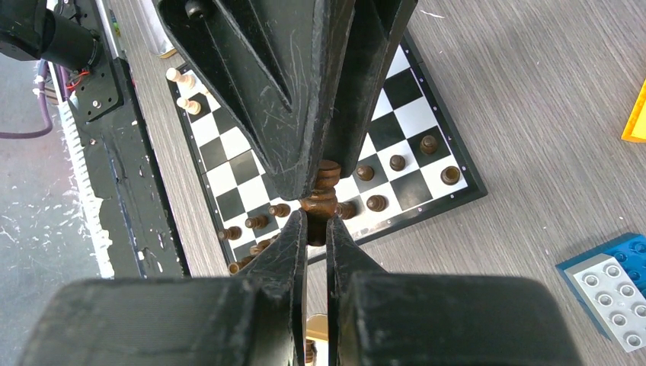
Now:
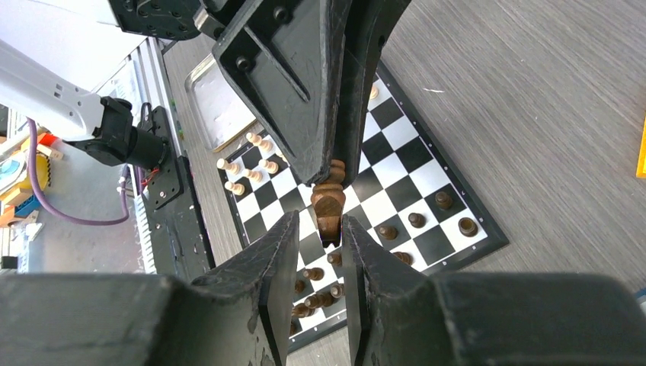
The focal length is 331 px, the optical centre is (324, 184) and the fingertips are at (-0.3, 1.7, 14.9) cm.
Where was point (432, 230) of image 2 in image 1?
[411, 174]
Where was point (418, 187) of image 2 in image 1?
[402, 126]
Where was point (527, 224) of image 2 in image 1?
[506, 176]
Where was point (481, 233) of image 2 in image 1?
[461, 182]
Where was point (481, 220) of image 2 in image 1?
[464, 169]
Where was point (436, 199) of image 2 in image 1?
[422, 142]
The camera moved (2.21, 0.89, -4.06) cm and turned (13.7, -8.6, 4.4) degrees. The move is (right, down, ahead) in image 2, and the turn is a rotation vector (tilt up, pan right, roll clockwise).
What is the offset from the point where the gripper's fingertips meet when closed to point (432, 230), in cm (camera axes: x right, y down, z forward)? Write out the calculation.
Same point in image 1: (411, 174)
Lens distortion: small
With the camera's turn undone = (411, 174) rotated by (-13.7, 8.6, -4.4) degrees = (471, 247)
Parallax in x = 471 - 432 = 39 px
Pixels from centre = 471 - 324 = 147 px
Depth = (focal length * move right - pixels from centre * move ahead) / parallax = (331 * 2.21 - 147 * (-4.06)) / 39 = (731.51 - (-596.82)) / 39 = 1328.33 / 39 = 34.1 cm
Right of the camera = (x - centre x) * depth / focal length = (432 - 324) * 34.1 / 331 = 11.1 cm
Down from the camera = (y - centre y) * depth / focal length = (230 - 184) * 34.1 / 331 = 4.7 cm
Offset = (right, down, depth) - fingertips = (11.1, 4.7, 34.1) - (-0.3, 1.7, 14.9) = (11.4, 3.0, 19.2) cm
Between the fingers? no
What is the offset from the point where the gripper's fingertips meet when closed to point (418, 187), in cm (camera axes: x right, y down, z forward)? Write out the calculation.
Same point in image 1: (402, 126)
Lens distortion: small
With the camera's turn undone = (402, 126) rotated by (-13.7, 8.6, -4.4) degrees = (453, 197)
Parallax in x = 453 - 418 = 35 px
Pixels from centre = 453 - 324 = 129 px
Depth = (focal length * move right - pixels from centre * move ahead) / parallax = (331 * 2.21 - 129 * (-4.06)) / 35 = (731.51 - (-523.74)) / 35 = 1255.25 / 35 = 35.9 cm
Right of the camera = (x - centre x) * depth / focal length = (418 - 324) * 35.9 / 331 = 10.2 cm
Down from the camera = (y - centre y) * depth / focal length = (187 - 184) * 35.9 / 331 = 0.3 cm
Offset = (right, down, depth) - fingertips = (10.2, 0.3, 35.9) - (-0.3, 1.7, 14.9) = (10.5, -1.4, 21.0) cm
Between the fingers? no
